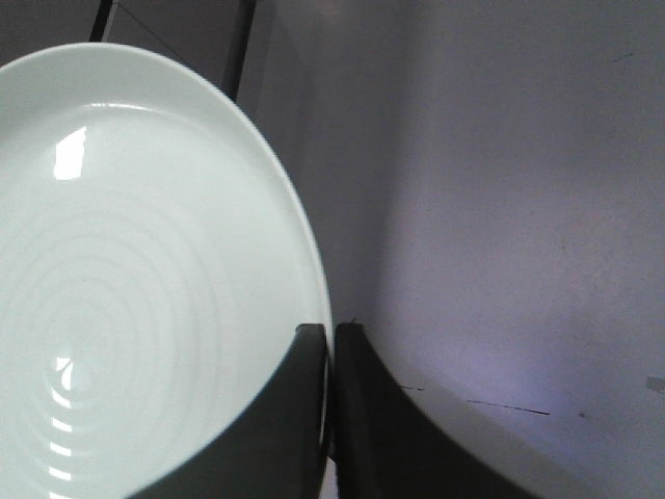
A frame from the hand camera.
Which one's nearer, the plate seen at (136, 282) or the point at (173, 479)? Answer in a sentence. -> The nearer to the camera, of the plate seen at (136, 282) and the point at (173, 479), is the point at (173, 479).
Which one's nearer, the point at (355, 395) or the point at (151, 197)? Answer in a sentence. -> The nearer to the camera, of the point at (355, 395) and the point at (151, 197), is the point at (355, 395).
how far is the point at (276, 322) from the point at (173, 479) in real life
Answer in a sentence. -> The 3D distance between the point at (173, 479) and the point at (276, 322) comes to 8.6 cm.
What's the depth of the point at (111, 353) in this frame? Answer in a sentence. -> In camera coordinates, the point at (111, 353) has a depth of 16.0 cm.
